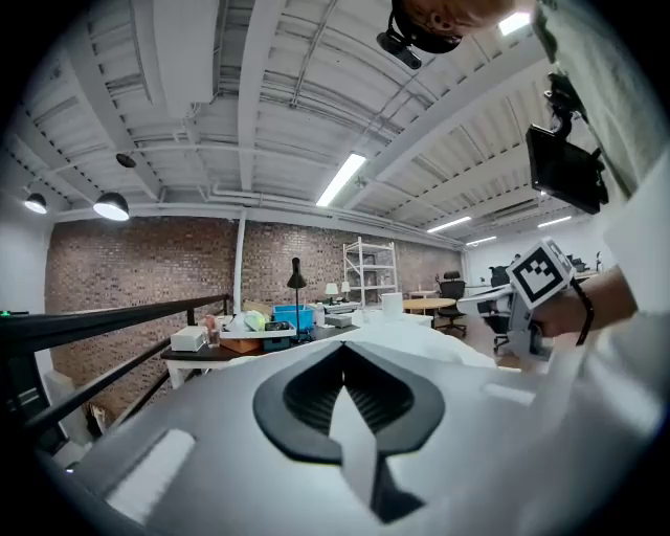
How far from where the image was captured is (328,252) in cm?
342.1

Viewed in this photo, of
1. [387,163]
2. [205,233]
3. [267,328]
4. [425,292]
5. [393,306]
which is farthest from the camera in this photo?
[425,292]

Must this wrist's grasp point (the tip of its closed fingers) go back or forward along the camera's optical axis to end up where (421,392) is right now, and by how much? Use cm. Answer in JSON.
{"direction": "back", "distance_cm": 5.6}

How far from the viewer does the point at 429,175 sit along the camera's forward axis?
2.53 metres

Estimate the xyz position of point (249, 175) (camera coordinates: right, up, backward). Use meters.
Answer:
(-1.348, 1.337, -2.012)

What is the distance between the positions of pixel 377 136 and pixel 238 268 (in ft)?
9.75

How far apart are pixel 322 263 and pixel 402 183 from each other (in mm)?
2309

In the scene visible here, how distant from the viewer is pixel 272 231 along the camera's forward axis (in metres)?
2.96

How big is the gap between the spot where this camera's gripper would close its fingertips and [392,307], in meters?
1.16

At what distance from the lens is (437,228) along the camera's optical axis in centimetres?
372.5

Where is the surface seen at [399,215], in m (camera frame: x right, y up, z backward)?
(1.533, 1.266, -3.840)

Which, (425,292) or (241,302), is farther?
(425,292)

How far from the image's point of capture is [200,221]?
236.1 cm

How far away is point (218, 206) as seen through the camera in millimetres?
2394

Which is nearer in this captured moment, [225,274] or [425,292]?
[225,274]

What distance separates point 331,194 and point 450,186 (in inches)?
95.32

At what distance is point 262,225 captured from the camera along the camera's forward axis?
2888 mm

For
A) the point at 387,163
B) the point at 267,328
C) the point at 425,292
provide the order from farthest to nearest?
1. the point at 425,292
2. the point at 387,163
3. the point at 267,328

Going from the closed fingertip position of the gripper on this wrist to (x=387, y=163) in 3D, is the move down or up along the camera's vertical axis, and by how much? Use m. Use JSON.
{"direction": "up", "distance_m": 1.463}

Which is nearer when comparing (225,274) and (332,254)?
(225,274)

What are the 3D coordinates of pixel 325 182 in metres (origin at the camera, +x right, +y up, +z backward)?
(-0.273, 1.531, -2.771)

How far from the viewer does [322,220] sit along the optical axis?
3.47 m

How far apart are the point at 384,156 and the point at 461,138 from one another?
1220 millimetres

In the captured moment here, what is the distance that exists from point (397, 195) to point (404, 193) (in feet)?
2.31

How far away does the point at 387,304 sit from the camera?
1185mm

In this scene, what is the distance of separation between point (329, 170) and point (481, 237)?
5.27 m

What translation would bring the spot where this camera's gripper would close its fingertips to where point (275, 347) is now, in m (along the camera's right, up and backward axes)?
(-0.337, -0.375, -0.623)
